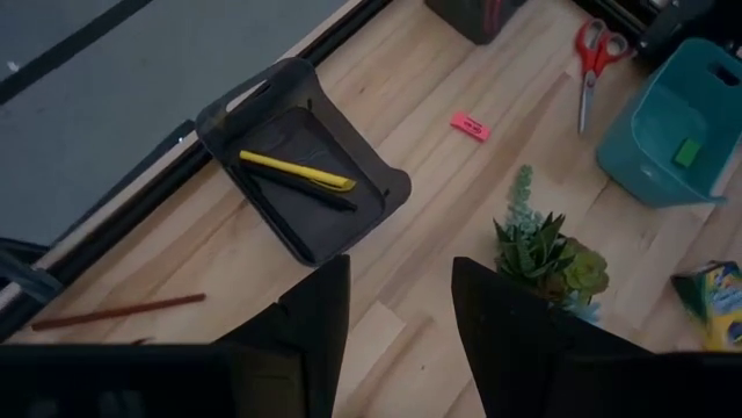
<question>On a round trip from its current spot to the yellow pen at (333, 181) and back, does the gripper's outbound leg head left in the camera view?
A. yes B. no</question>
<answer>A</answer>
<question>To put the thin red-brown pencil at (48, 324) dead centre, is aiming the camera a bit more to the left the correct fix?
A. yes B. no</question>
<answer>A</answer>
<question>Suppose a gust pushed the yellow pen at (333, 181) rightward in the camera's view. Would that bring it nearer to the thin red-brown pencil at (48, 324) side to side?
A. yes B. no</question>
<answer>B</answer>
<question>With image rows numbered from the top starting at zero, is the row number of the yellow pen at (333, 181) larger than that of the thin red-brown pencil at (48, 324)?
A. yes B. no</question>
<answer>B</answer>
